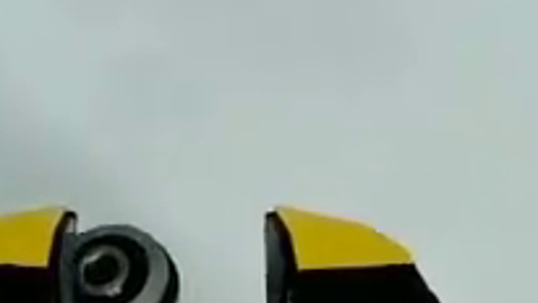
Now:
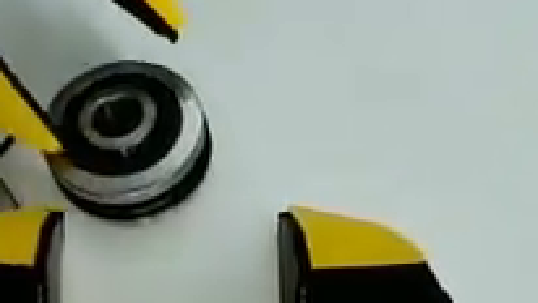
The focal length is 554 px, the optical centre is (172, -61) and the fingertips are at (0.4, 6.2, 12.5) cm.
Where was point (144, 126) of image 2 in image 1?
[122, 276]
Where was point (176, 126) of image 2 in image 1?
[146, 269]
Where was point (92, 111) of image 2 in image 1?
[83, 267]
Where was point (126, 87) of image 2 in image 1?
[106, 246]
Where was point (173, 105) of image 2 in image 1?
[142, 257]
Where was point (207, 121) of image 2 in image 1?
[172, 259]
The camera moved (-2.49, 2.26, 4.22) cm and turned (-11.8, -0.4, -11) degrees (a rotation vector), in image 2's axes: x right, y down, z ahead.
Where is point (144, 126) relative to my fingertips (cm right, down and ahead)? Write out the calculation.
In image 1: (122, 276)
Lens distortion: too large to triangulate
Estimated depth ≈ 13.2 cm
Right of the camera ≈ -0.7 cm
Down from the camera ≈ 4.7 cm
From the fingertips = (right, down, depth) - fingertips = (-0.7, 4.7, 13.2) - (0.4, 6.2, 12.5) = (-1.1, -1.5, 0.7) cm
Between the fingers? maybe
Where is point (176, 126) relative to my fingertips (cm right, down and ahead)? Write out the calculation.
In image 1: (146, 269)
Lens distortion: too large to triangulate
Estimated depth ≈ 13.3 cm
Right of the camera ≈ 0.1 cm
Down from the camera ≈ 4.7 cm
From the fingertips = (right, down, depth) - fingertips = (0.1, 4.7, 13.3) - (0.4, 6.2, 12.5) = (-0.3, -1.5, 0.8) cm
Between the fingers? maybe
